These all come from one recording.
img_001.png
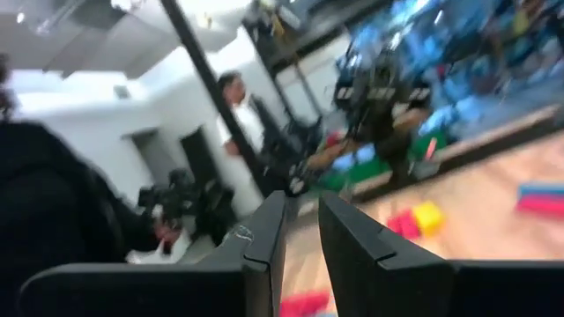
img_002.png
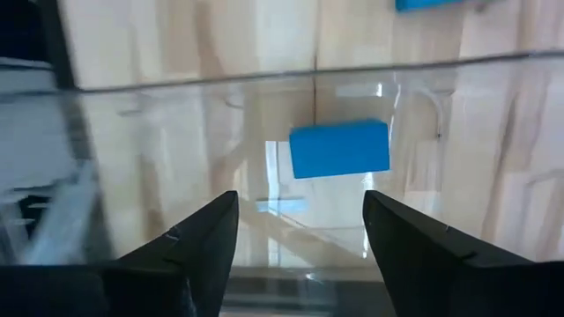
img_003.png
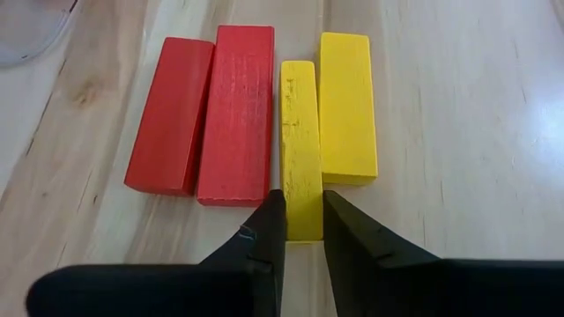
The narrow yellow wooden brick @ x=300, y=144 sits 0.1 metres from the camera.
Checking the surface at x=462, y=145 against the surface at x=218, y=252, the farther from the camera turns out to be the surface at x=462, y=145.
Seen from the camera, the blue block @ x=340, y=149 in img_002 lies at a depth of 0.2 metres.
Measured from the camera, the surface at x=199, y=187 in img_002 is 0.2 metres away.
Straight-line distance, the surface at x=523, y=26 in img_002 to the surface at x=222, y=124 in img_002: 0.2 metres.
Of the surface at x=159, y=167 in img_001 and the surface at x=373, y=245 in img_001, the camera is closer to the surface at x=373, y=245 in img_001.
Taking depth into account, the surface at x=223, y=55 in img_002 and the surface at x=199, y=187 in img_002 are 0.1 metres apart.
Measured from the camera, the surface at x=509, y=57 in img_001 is 3.1 metres away.
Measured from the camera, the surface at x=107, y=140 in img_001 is 3.8 metres away.
